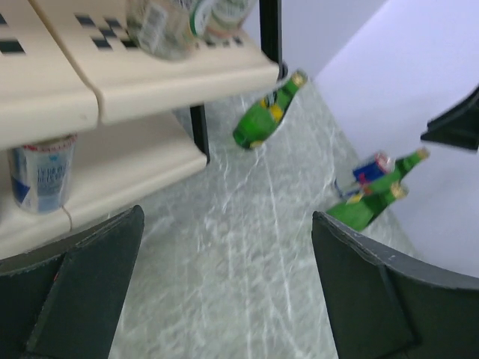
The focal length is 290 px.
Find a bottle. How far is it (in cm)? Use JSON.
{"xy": [262, 120], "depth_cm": 54.6}
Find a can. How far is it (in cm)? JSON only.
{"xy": [40, 166], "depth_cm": 25.2}
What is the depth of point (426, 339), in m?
0.06
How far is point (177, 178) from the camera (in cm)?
46.5
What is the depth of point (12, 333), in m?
0.07
